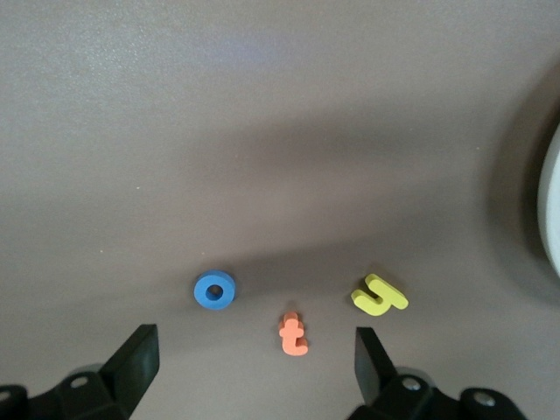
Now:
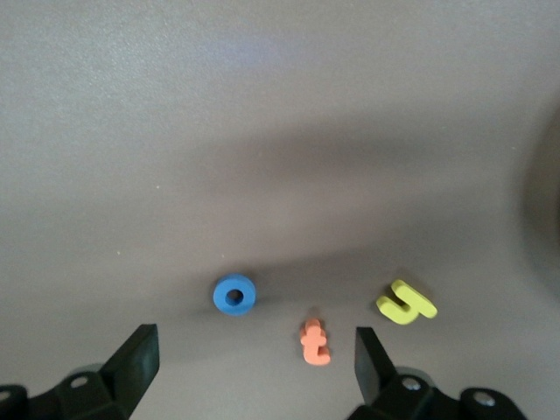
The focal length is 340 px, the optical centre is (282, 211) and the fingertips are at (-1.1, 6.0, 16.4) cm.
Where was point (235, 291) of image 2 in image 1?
[215, 287]
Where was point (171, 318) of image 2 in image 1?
[153, 313]
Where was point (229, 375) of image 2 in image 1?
[212, 367]
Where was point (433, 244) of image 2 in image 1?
[404, 239]
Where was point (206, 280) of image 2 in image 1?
[188, 276]
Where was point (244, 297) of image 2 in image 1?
[224, 292]
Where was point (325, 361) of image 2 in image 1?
[303, 352]
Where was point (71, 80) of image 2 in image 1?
[50, 85]
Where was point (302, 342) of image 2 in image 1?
[280, 334]
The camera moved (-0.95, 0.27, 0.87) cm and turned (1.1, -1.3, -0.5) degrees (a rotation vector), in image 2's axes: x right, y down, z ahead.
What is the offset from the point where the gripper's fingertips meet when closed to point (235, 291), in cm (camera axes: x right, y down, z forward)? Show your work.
In image 1: (215, 287)
Lens distortion: small, but the parallax is too slight for a reliable depth
Depth ≈ 20.9 cm
Right of the camera = (x − centre x) × depth ÷ focal length = (235 − 282) × 20.9 ÷ 340 = -2.9 cm
Down from the camera = (y − centre y) × depth ÷ focal length = (291 − 211) × 20.9 ÷ 340 = 4.9 cm
Offset = (right, down, depth) − fingertips = (-2.9, 4.9, 20.9) − (-1.1, 6.0, 16.4) = (-1.8, -1.1, 4.5) cm
Between the fingers? no
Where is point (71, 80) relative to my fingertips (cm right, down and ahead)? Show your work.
In image 1: (50, 85)
Lens distortion: small
With the camera's turn undone = (50, 85) rotated by (-1.1, 1.3, 0.5) degrees = (64, 92)
Shift in y = 92 − 80 = 12 px
Pixels from centre = 92 − 211 = -119 px
Depth = (focal length × move down − pixels from centre × move ahead) ÷ shift = (340 × 0.27 − (-119) × 0.87) ÷ 12 = (91.8 − (-103.53)) ÷ 12 = 195.33 ÷ 12 = 16.3 cm
Right of the camera ≈ -10.3 cm
Down from the camera ≈ -6.3 cm
Offset = (right, down, depth) − fingertips = (-10.3, -6.3, 16.3) − (-1.1, 6.0, 16.4) = (-9.2, -12.3, -0.1) cm
Between the fingers? no
